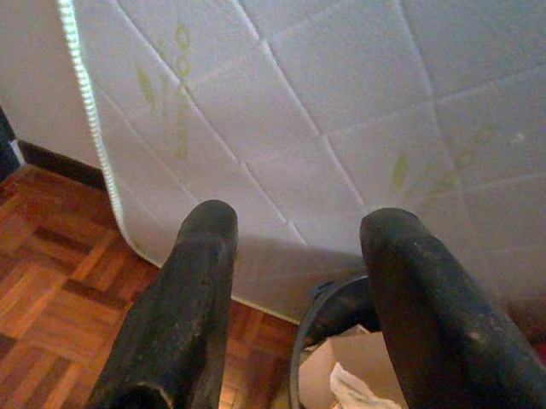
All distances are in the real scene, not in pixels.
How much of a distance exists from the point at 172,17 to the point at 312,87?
13.4 cm

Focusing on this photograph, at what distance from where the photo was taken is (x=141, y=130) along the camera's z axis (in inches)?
16.22

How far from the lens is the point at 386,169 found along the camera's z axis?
13.78 inches

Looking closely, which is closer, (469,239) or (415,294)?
(415,294)

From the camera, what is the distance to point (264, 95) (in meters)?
0.327

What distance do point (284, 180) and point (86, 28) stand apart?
0.247 m

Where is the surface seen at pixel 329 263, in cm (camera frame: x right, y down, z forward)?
(7.9, 8.6, 49.8)

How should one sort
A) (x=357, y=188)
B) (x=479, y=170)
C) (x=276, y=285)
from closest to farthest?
(x=479, y=170) → (x=357, y=188) → (x=276, y=285)

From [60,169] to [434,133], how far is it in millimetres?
797

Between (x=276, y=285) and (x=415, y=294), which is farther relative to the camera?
(x=276, y=285)

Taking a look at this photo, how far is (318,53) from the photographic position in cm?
28.4

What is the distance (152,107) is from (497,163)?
348 millimetres

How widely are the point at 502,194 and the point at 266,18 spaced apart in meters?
0.272

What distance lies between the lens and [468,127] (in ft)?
0.965

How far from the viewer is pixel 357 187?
1.241 ft

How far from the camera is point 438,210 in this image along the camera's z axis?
1.217 feet

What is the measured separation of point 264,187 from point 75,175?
22.99 inches

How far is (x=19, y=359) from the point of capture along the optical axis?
0.575m

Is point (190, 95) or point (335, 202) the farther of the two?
point (335, 202)

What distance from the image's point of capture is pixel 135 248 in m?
0.674

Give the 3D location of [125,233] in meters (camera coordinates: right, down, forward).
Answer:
(-0.270, 0.054, 0.634)

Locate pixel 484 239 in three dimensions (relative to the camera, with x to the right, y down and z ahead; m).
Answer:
(0.233, 0.039, 0.385)

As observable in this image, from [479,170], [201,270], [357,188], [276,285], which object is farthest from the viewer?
[276,285]
